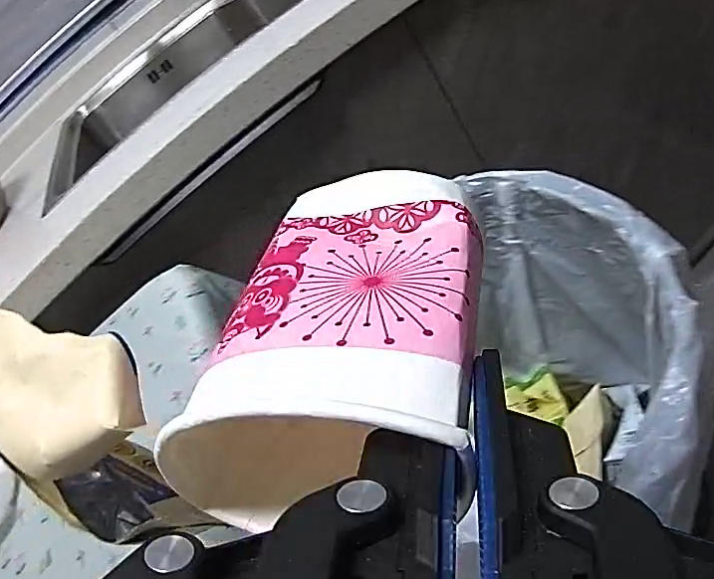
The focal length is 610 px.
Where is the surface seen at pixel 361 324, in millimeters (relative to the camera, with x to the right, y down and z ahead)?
(1, 7, 118)

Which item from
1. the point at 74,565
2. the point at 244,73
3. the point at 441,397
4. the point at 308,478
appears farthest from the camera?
the point at 244,73

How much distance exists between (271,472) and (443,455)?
5.0cm

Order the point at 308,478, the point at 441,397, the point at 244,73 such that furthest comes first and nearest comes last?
the point at 244,73 → the point at 308,478 → the point at 441,397

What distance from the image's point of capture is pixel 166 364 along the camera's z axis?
0.440 m

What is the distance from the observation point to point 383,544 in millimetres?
79

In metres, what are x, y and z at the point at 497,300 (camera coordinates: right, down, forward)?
(0.098, 0.009, 0.427)

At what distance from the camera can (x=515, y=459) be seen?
3.58 inches

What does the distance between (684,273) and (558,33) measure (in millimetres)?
516

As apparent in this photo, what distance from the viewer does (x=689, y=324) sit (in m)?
0.234

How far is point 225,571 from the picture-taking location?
78mm

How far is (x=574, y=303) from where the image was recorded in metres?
0.392

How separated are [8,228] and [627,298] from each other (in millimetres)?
742

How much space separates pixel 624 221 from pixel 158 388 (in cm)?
32.8

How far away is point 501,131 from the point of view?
709 mm

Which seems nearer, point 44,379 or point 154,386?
point 44,379

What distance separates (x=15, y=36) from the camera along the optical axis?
3.097ft

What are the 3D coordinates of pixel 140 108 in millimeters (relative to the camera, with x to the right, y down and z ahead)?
(-378, -294, 979)

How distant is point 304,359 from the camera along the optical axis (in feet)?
0.369

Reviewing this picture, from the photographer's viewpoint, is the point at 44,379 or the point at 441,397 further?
the point at 44,379

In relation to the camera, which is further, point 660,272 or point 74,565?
point 74,565

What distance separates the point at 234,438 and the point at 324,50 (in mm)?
511

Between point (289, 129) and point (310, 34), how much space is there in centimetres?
10.0
